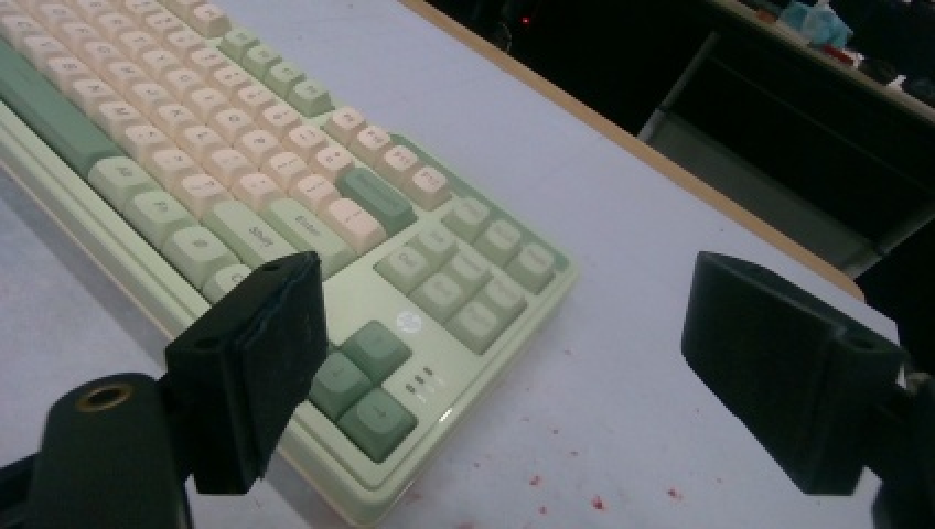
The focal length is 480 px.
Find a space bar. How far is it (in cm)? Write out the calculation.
Pixel: (69, 133)
Endpoints: (31, 129), (62, 95)
Apparent span = √((62 - 31)² + (129 - 95)²) = 46 px
Physical span ≈ 1.9 cm
Distance = focal length × physical span / apparent span = 480 × 1.9 / 46 = 19.8 cm
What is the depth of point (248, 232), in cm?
18.3
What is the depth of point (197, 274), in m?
0.169
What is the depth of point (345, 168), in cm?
22.5
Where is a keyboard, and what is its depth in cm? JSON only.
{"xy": [192, 155], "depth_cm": 20.8}
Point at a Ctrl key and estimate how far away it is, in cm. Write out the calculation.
Pixel: (378, 424)
Endpoints: (357, 445), (397, 404)
Apparent span = √((397 - 357)² + (445 - 404)²) = 57 px
Physical span ≈ 1.7 cm
Distance = focal length × physical span / apparent span = 480 × 1.7 / 57 = 14.3 cm
